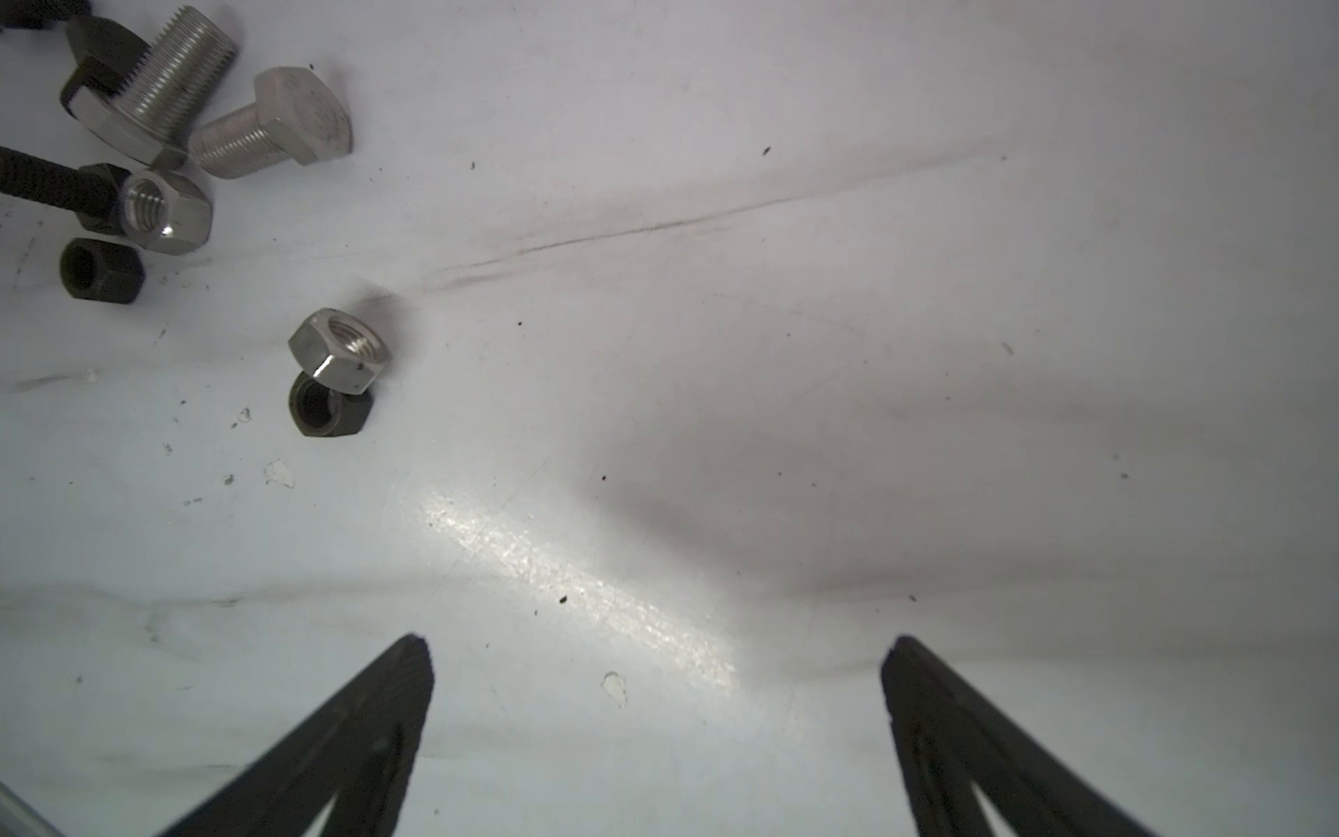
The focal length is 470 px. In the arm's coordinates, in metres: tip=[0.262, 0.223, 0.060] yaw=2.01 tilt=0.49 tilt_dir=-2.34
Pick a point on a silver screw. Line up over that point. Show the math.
Silver screw: pixel (160, 100)
Spot straight below the gripper: (679, 573)
Error right in the image ≈ -0.172 m
Error up in the image ≈ 0.144 m
Image right, in the arm's axes = (cos(yaw), sin(yaw)) = (cos(2.01), sin(2.01)) = (-0.425, 0.905)
Image up, in the arm's axes = (-sin(yaw), cos(yaw)) = (-0.905, -0.425)
Move = error right × image right + error up × image up = -0.172 × (-0.425, 0.905) + 0.144 × (-0.905, -0.425) = (-0.057, -0.217) m
New position = tip + move = (0.262, 0.223) + (-0.057, -0.217) = (0.205, 0.006) m
Length of the move = √((-0.057)² + (-0.217)²) = 0.224 m
Lined up to begin with (within 0.02 m)? 0.224 ≥ 0.02, so no
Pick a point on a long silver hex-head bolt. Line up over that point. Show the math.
Long silver hex-head bolt: pixel (295, 120)
Spot straight below the gripper: (679, 573)
Error right in the image ≈ -0.110 m
Error up in the image ≈ 0.127 m
Image right, in the arm's axes = (cos(yaw), sin(yaw)) = (cos(2.01), sin(2.01)) = (-0.425, 0.905)
Image up, in the arm's axes = (-sin(yaw), cos(yaw)) = (-0.905, -0.425)
Move = error right × image right + error up × image up = -0.110 × (-0.425, 0.905) + 0.127 × (-0.905, -0.425) = (-0.068, -0.154) m
New position = tip + move = (0.262, 0.223) + (-0.068, -0.154) = (0.194, 0.069) m
Length of the move = √((-0.068)² + (-0.154)²) = 0.168 m
Lined up to begin with (within 0.02 m)? 0.168 ≥ 0.02, so no
